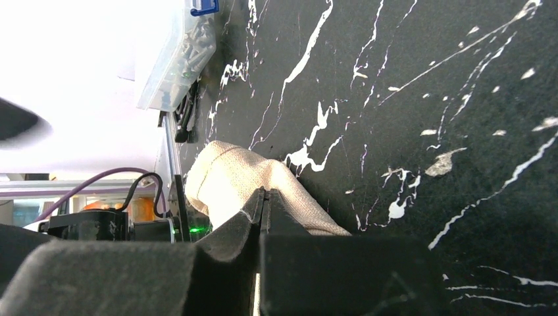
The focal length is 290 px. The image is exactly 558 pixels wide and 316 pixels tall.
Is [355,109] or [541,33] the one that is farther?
[355,109]

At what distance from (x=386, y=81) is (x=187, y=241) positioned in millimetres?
358

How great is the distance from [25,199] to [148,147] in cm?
26.1

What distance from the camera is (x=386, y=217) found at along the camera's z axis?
10.3 cm

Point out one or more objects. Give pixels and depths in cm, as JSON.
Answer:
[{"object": "cloth", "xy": [224, 172], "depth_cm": 16.5}]

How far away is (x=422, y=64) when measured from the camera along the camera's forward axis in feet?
0.301

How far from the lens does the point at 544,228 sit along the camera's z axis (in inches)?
2.55

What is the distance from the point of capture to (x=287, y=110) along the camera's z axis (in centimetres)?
16.4

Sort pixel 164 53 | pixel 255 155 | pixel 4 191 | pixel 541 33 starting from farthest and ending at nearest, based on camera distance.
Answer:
pixel 4 191
pixel 164 53
pixel 255 155
pixel 541 33

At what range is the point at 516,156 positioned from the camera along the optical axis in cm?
6.9

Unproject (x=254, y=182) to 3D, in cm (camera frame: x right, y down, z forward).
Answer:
(-1.4, 1.2, 15.8)

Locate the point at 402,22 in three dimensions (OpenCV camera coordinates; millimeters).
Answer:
(43, -49, 99)

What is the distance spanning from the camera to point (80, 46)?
17.32 inches

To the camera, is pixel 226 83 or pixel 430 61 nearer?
pixel 430 61

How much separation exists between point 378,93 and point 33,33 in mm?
519

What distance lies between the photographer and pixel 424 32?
9.2 centimetres

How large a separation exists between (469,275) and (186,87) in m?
0.296

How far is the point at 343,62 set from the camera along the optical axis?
12.5cm
